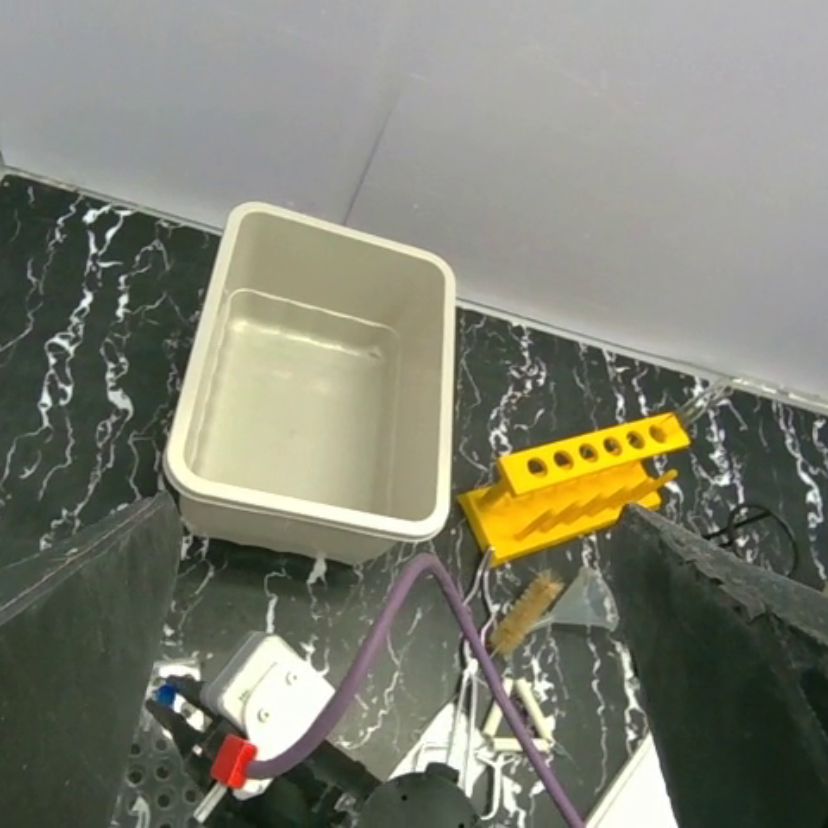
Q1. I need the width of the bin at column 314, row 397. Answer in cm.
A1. roughly 21.4 centimeters

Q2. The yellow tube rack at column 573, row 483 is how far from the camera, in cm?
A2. 74.8 centimeters from the camera.

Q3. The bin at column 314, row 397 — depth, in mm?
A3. The bin at column 314, row 397 sits about 749 millimeters away.

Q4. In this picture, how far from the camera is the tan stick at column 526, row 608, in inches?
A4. Roughly 27.5 inches.

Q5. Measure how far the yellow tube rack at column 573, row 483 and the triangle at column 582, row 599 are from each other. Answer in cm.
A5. Around 11.5 centimeters, point to point.

